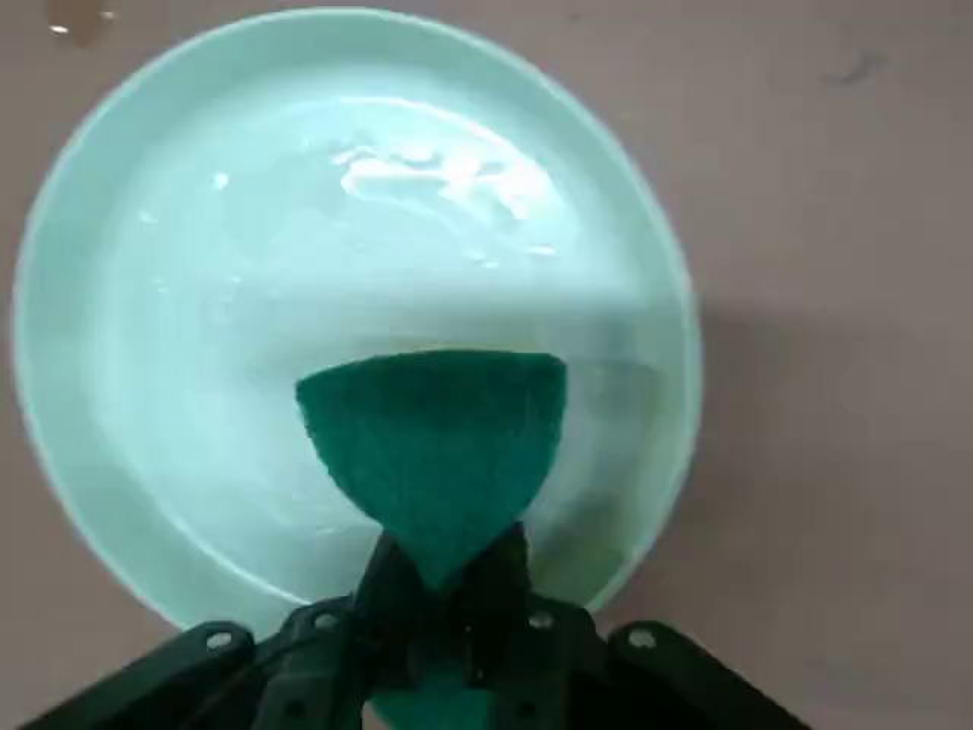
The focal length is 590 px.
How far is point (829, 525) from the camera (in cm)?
17.1
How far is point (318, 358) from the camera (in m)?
0.171
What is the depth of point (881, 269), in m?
0.156
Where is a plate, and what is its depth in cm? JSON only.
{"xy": [312, 190], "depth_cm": 16.1}
